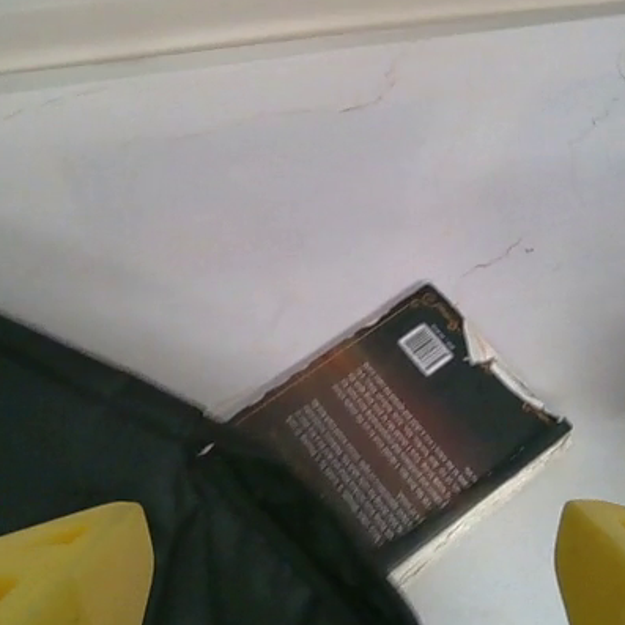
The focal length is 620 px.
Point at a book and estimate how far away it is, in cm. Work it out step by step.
Position in the image: (408, 425)
Opposite edges: (326, 348), (484, 510)
Span in pixels = sqrt((484 - 326)**2 + (510 - 348)**2) = 226 px
Physical span ~ 14.1 cm
Distance = focal length * physical span / span in pixels = 620 * 14.1 / 226 = 38.7 cm
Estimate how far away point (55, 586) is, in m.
0.068
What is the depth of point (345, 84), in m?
0.522
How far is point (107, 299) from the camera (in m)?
0.417
